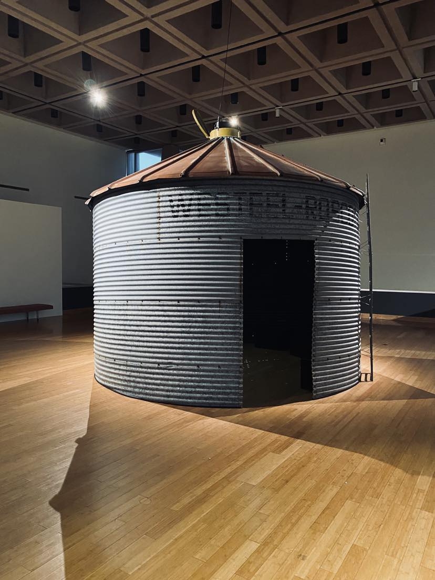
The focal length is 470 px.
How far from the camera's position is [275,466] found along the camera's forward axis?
120 inches

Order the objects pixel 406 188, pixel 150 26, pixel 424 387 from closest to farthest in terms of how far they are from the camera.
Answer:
1. pixel 424 387
2. pixel 150 26
3. pixel 406 188

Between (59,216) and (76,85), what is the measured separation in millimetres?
3823

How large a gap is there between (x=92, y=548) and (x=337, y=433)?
2124mm

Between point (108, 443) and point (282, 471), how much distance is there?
129 centimetres

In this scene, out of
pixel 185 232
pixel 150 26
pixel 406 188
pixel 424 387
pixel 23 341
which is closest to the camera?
pixel 185 232

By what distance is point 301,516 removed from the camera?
2.44 metres

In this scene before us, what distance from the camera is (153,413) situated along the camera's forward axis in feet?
13.4

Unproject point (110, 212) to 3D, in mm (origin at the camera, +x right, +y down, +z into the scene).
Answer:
(-1100, -798, 4836)

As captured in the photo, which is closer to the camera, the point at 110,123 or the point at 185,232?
the point at 185,232

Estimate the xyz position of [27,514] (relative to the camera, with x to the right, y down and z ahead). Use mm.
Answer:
(-1001, 1178, 2471)

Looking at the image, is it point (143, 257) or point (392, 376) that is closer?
point (143, 257)

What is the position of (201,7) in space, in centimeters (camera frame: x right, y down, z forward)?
(-24, -424, 706)

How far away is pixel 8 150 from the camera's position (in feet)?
37.5

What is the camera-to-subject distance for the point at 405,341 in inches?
322

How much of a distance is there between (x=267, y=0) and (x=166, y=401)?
5288 millimetres

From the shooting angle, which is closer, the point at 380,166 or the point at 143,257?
the point at 143,257

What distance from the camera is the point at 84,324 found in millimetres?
10516

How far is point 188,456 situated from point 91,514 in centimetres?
87

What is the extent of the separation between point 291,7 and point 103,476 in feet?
21.4

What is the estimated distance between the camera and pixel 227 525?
92.5 inches

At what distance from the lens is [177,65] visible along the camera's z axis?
26.5 feet

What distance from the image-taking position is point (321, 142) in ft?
39.7
